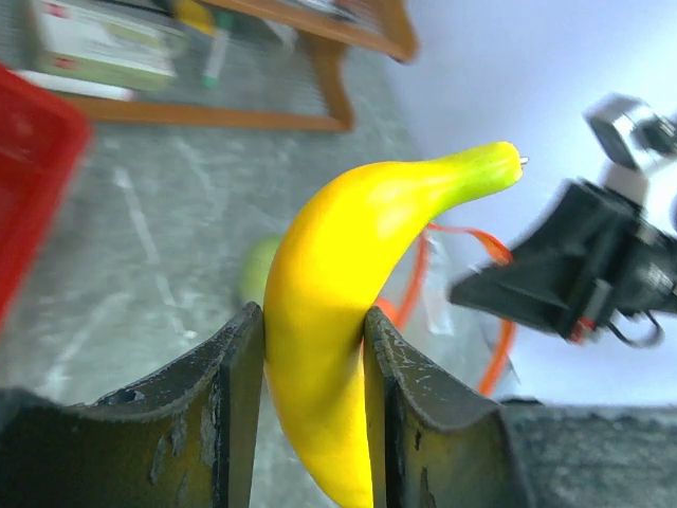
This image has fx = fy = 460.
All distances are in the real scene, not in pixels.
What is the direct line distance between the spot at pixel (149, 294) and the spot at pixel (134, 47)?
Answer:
23 centimetres
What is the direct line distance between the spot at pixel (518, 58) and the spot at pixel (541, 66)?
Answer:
4 centimetres
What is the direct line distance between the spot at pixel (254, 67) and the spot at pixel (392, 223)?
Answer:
57 centimetres
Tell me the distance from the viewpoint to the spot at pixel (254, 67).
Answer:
62 centimetres
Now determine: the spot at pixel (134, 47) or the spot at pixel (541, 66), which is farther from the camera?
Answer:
the spot at pixel (541, 66)
